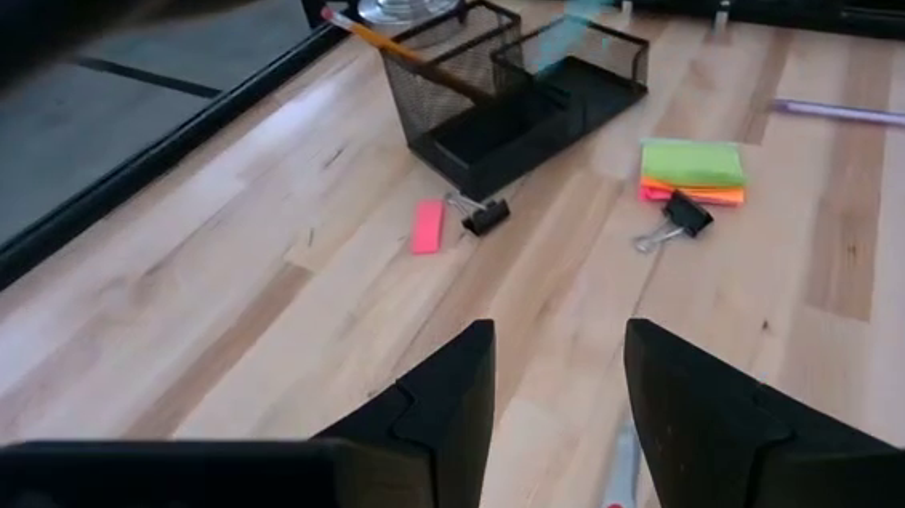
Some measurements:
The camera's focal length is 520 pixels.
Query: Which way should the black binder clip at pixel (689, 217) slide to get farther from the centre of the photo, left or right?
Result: right
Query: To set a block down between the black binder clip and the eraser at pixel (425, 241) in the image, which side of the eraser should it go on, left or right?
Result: right
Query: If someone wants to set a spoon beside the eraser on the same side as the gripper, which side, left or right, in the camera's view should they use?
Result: right
